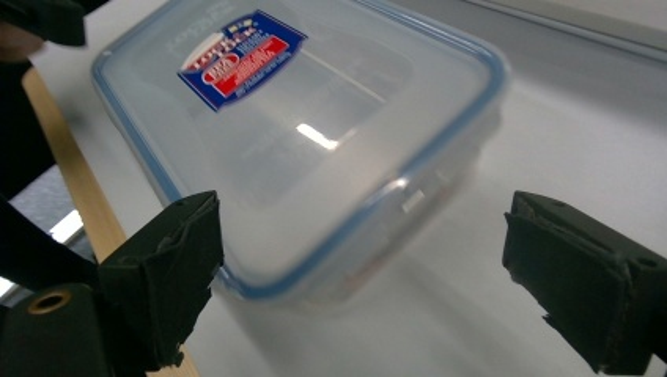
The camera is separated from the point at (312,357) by 15.3cm.
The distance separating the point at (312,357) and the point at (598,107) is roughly 18.5cm.
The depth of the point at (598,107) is 17.1cm.
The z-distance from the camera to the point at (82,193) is 24.1cm.
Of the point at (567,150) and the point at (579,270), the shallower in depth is the point at (579,270).
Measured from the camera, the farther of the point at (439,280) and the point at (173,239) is the point at (439,280).
